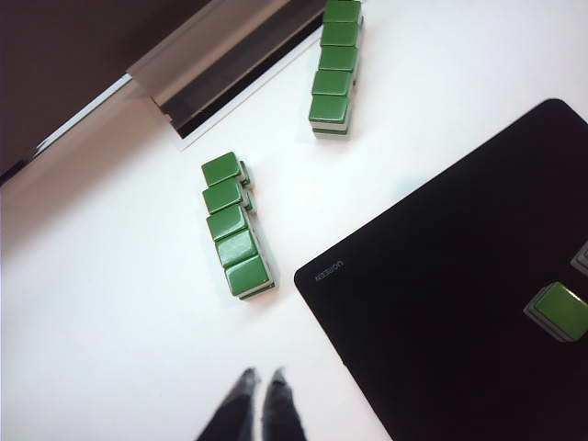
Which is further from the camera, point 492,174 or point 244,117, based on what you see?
point 244,117

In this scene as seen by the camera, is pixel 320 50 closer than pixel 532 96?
No

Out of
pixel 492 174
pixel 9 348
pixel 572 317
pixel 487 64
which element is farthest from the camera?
pixel 9 348

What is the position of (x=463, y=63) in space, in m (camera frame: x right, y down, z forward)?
(0.196, -0.191, 0.508)

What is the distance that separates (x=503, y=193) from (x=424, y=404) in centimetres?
23.4

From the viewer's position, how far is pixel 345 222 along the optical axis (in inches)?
19.08

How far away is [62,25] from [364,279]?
0.454m

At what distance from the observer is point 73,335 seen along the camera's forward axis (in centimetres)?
52.3

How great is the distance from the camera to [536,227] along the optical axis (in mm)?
433

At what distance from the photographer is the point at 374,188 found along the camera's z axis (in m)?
0.489

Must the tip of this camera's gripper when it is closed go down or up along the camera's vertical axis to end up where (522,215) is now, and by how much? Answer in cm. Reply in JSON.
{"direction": "up", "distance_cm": 4.4}

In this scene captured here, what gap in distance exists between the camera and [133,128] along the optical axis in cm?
59.7

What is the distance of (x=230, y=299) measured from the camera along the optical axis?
1.608 feet

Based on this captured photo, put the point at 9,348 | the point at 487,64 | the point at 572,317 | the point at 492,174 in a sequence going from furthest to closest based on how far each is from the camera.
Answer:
the point at 9,348 → the point at 487,64 → the point at 492,174 → the point at 572,317

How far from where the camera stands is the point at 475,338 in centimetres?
41.6

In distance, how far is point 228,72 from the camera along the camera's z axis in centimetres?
58.8

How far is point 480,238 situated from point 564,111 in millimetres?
172

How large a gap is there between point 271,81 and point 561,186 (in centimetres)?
37.1

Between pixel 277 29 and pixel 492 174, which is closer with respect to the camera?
pixel 492 174

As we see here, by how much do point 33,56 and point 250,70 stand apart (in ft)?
0.854

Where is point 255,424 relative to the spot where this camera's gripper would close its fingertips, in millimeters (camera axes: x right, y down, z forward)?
(-39, 177, 348)

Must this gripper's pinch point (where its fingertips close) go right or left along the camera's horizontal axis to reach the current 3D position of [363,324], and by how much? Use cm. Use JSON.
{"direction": "right", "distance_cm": 7.5}

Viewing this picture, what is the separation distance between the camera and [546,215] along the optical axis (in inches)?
17.09

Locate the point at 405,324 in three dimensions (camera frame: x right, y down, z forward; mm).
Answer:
(108, 107, 434)

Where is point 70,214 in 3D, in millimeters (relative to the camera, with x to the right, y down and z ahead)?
(-319, -10, 578)

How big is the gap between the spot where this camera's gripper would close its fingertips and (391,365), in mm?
362

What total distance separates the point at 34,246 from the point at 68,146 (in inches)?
5.97
